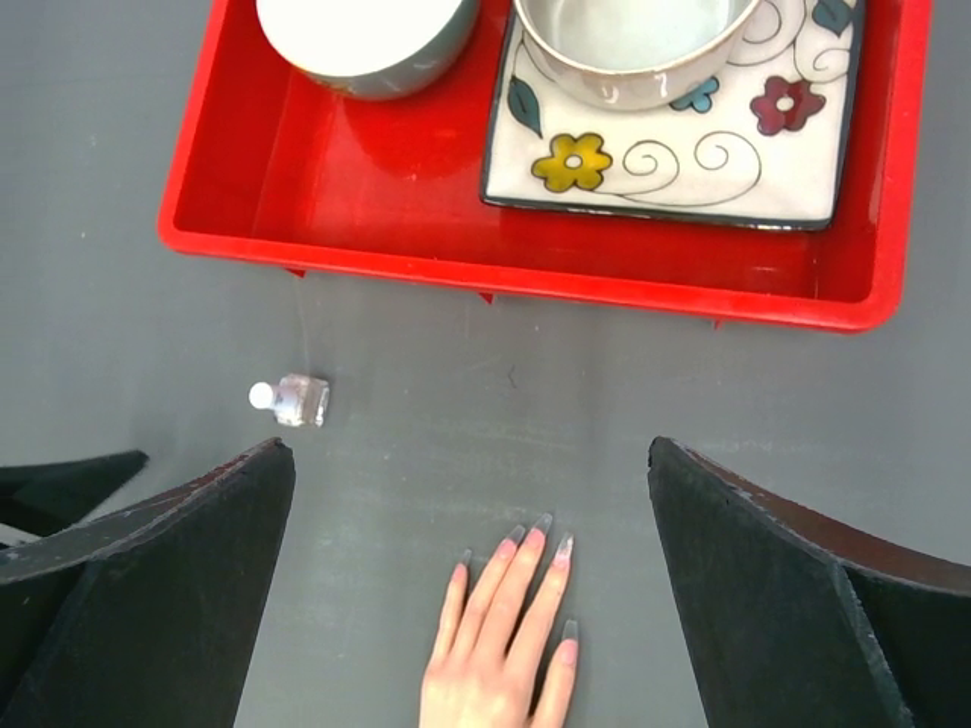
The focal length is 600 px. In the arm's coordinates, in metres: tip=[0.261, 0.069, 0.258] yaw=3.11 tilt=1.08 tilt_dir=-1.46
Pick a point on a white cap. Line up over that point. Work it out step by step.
White cap: at (261, 393)
Where the gripper would land: (567, 471)
Gap right in the image ≈ -0.184 m
Gap up in the image ≈ 0.046 m
Image right, in the arm's axes = (cos(yaw), sin(yaw)) = (cos(3.11), sin(3.11)) = (-1.000, 0.032)
Image up, in the arm's axes = (-sin(yaw), cos(yaw)) = (-0.032, -1.000)
Move = gap right × image right + gap up × image up = -0.184 × (-1.000, 0.032) + 0.046 × (-0.032, -1.000) = (0.183, -0.052) m
New position = tip + move = (0.261, 0.069) + (0.183, -0.052) = (0.444, 0.017) m
Length of the move = √(0.183² + (-0.052)²) = 0.190 m
Already lined up (within 0.02 m)? 0.190 ≥ 0.02, so no
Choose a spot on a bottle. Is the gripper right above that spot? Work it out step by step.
Bottle: at (298, 401)
Where the gripper would land: (567, 471)
Gap right in the image ≈ -0.177 m
Gap up in the image ≈ 0.045 m
Image right, in the arm's axes = (cos(yaw), sin(yaw)) = (cos(3.11), sin(3.11)) = (-1.000, 0.032)
Image up, in the arm's axes = (-sin(yaw), cos(yaw)) = (-0.032, -1.000)
Move = gap right × image right + gap up × image up = -0.177 × (-1.000, 0.032) + 0.045 × (-0.032, -1.000) = (0.176, -0.051) m
New position = tip + move = (0.261, 0.069) + (0.176, -0.051) = (0.437, 0.018) m
Length of the move = √(0.176² + (-0.051)²) = 0.183 m
Lined up (within 0.02 m)? 0.183 ≥ 0.02, so no
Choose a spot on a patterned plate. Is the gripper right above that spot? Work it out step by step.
Patterned plate: at (747, 150)
Where the gripper would land: (567, 471)
Gap right in the image ≈ 0.116 m
Gap up in the image ≈ 0.189 m
Image right, in the arm's axes = (cos(yaw), sin(yaw)) = (cos(3.11), sin(3.11)) = (-1.000, 0.032)
Image up, in the arm's axes = (-sin(yaw), cos(yaw)) = (-0.032, -1.000)
Move = gap right × image right + gap up × image up = 0.116 × (-1.000, 0.032) + 0.189 × (-0.032, -1.000) = (-0.122, -0.185) m
New position = tip + move = (0.261, 0.069) + (-0.122, -0.185) = (0.139, -0.116) m
Length of the move = √((-0.122)² + (-0.185)²) = 0.222 m
Lined up (within 0.02 m)? 0.222 ≥ 0.02, so no
